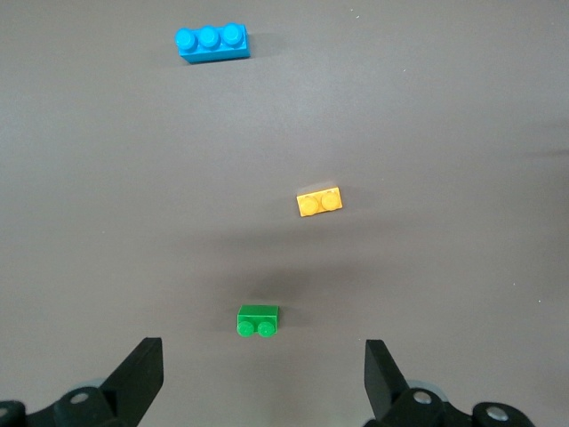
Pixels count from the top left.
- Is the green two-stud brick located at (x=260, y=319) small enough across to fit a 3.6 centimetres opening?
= No.
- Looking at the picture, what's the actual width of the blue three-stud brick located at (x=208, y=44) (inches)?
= 1.9
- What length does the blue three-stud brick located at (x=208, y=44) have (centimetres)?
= 9.3
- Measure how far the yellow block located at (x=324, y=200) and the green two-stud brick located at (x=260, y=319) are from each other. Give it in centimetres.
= 21.1
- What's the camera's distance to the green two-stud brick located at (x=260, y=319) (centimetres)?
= 53.6
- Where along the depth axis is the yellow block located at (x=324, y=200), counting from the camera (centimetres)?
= 49.2
